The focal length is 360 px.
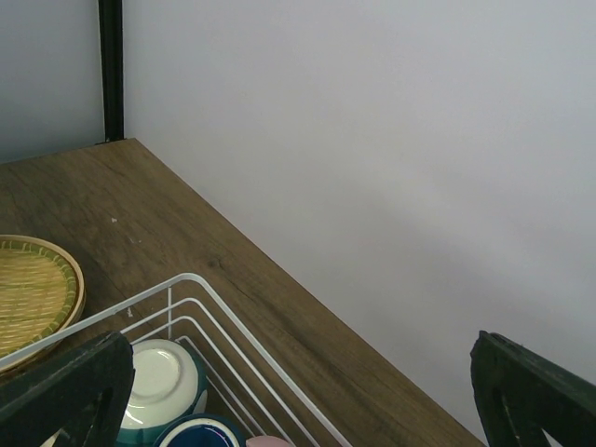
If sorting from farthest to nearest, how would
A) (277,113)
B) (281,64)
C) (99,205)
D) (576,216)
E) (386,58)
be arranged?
(99,205), (277,113), (281,64), (386,58), (576,216)

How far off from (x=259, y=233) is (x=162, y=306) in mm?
202

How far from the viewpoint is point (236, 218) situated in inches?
25.95

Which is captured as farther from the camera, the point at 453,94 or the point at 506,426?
the point at 453,94

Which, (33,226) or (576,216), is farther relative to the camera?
(33,226)

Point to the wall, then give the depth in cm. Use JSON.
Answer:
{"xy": [372, 186], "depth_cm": 45.6}

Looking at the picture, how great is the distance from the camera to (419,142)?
398 mm

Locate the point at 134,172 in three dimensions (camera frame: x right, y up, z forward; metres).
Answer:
(-0.313, 0.098, 0.701)

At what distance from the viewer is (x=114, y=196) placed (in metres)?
0.638

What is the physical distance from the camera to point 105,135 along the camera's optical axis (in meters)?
0.808

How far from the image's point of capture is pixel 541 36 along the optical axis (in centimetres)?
30.0

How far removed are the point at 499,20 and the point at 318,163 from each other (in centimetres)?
25.3

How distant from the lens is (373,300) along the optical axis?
1.711 ft

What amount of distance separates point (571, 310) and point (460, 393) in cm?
19.4

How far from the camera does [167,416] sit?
1.114 feet

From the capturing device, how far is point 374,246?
48.6cm

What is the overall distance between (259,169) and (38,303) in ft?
1.118

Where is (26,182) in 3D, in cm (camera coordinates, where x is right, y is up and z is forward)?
(-45.1, 6.8, 60.1)
